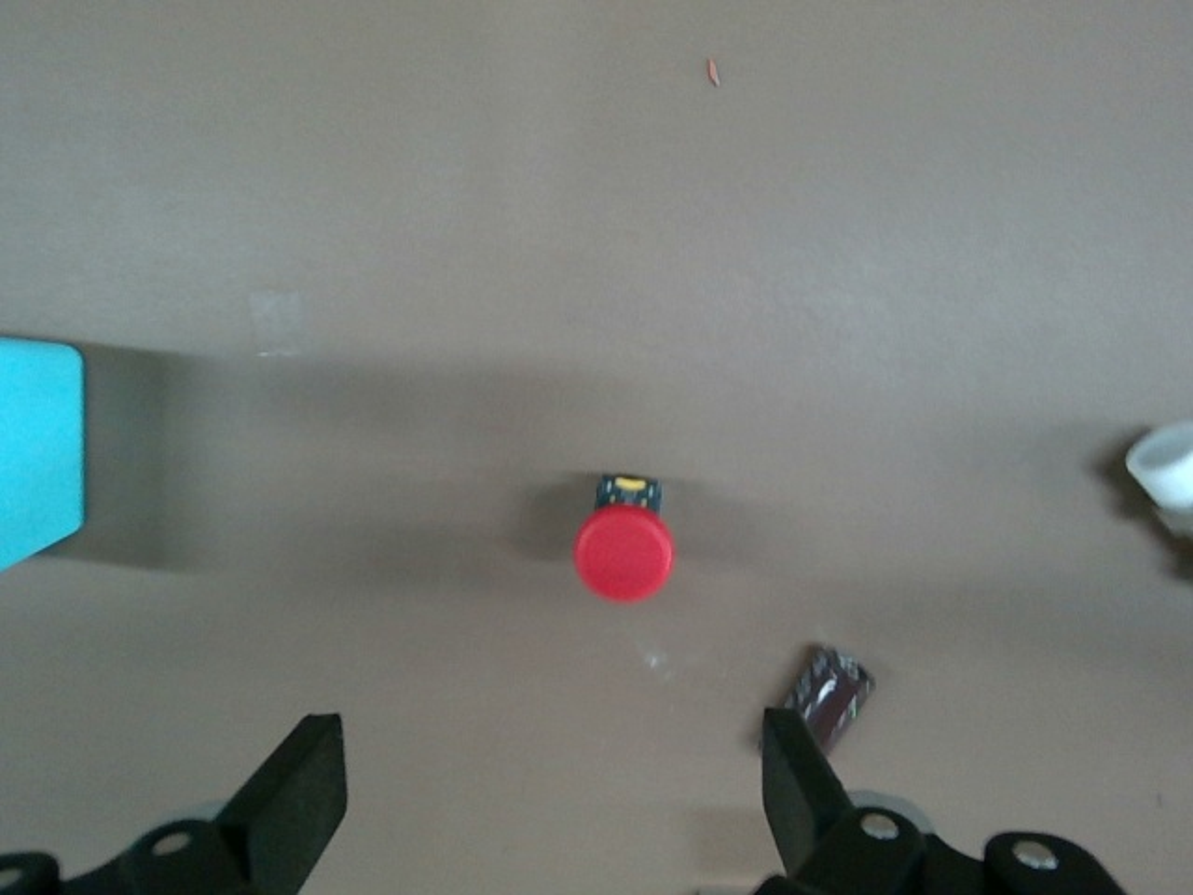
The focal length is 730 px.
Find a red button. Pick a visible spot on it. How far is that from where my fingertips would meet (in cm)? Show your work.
Where the fingertips would meet: at (556, 728), depth ~ 16.4 cm
Red button: at (621, 552), depth ~ 27.5 cm
Forward = object depth - fingertip depth = 27.5 - 16.4 = 11.1 cm
Right of the fingertips ~ 1.8 cm
Down from the fingertips ~ -2.5 cm
Straight-line distance = sqrt(forward**2 + right**2 + down**2) = sqrt(11.1**2 + 1.8**2 + (-2.5)**2) = 11.5 cm
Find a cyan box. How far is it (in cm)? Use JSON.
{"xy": [38, 448], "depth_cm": 32.1}
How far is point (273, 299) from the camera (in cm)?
34.0
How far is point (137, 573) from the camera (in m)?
0.36
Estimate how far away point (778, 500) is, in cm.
34.9
